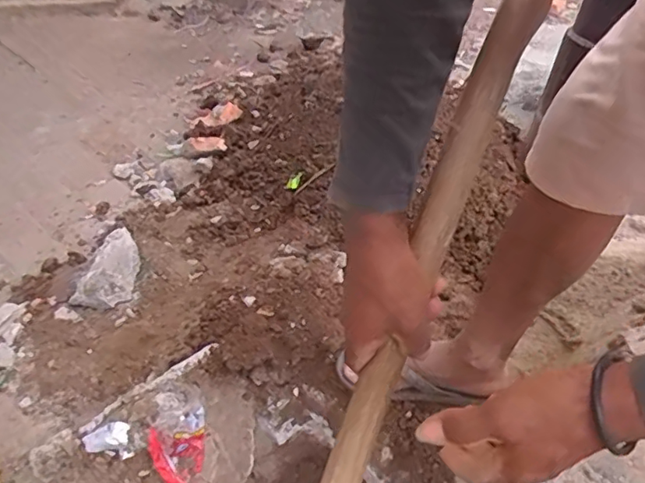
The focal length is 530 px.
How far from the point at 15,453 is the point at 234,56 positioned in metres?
1.418

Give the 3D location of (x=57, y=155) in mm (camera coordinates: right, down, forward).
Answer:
(-630, -204, 1268)

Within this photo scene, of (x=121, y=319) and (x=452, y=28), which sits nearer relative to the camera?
(x=452, y=28)

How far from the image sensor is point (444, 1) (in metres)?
0.357

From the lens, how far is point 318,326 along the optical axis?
2.768ft

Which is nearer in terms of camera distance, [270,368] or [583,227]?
[583,227]

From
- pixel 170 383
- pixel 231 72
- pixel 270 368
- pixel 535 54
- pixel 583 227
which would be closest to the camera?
pixel 583 227

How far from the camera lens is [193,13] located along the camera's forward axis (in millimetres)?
2022

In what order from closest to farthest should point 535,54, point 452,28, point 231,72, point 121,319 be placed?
point 452,28
point 121,319
point 231,72
point 535,54

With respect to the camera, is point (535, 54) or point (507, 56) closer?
point (507, 56)

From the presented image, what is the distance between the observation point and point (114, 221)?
3.640ft

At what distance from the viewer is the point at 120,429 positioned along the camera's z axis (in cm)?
65.8

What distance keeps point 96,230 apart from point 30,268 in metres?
0.156

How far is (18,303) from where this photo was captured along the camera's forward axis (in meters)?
0.889

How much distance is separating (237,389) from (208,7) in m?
1.728

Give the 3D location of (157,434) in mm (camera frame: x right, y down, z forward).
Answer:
(-203, 237, 655)

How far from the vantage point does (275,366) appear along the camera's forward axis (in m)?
0.804

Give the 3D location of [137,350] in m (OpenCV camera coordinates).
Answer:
(-0.291, 0.172, 0.839)

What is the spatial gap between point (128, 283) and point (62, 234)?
232 millimetres

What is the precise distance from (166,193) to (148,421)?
620 millimetres

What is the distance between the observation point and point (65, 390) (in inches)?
31.15

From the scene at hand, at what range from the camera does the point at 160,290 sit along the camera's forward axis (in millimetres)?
933

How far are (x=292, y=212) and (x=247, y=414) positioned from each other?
1.283 ft
